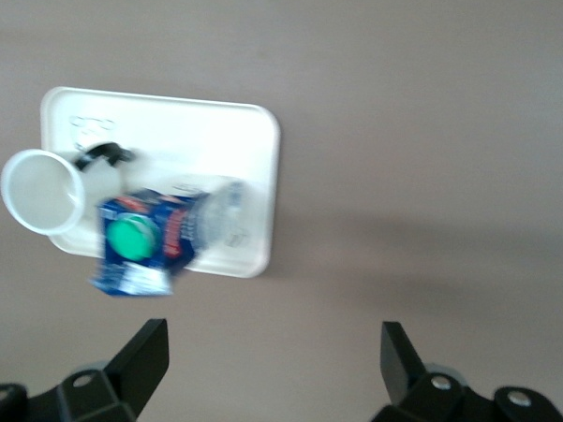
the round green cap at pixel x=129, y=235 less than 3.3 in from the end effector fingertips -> No.
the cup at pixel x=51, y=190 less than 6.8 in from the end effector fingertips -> No.
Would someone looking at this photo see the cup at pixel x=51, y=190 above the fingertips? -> Yes.
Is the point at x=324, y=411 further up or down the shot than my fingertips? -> Down.
